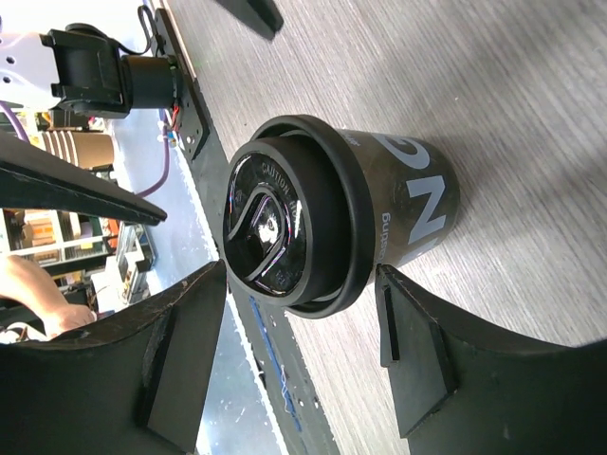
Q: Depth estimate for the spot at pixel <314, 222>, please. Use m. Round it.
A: Depth: 0.13 metres.
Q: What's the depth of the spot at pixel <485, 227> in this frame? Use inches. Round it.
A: Maybe 7 inches.
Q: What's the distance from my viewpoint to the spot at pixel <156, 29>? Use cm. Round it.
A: It's about 49 centimetres away.
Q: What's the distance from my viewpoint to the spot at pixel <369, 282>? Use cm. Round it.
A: 15 centimetres, roughly.
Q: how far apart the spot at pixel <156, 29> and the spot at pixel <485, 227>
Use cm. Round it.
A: Roughly 50 centimetres in a straight line.
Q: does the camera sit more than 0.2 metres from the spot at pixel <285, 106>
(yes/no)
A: yes
